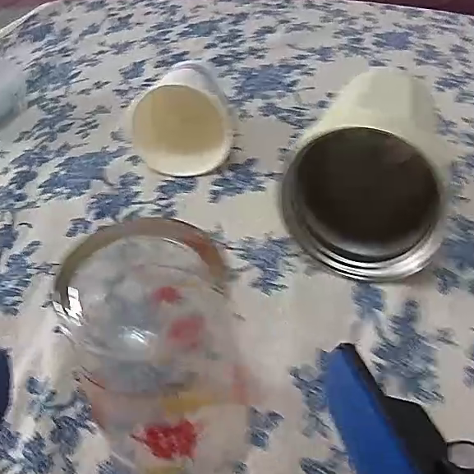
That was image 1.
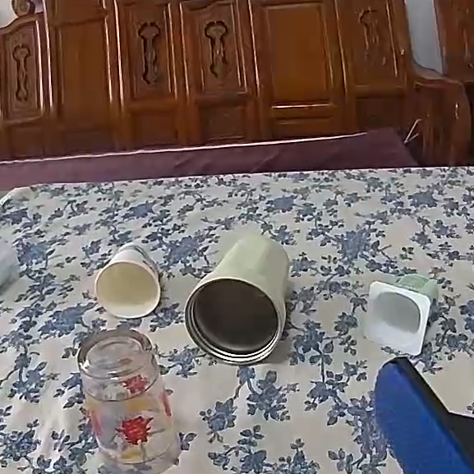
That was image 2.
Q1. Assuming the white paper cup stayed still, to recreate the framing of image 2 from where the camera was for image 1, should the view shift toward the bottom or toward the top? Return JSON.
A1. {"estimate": "toward the top"}

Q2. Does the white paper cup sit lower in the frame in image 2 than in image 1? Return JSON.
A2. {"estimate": "yes"}

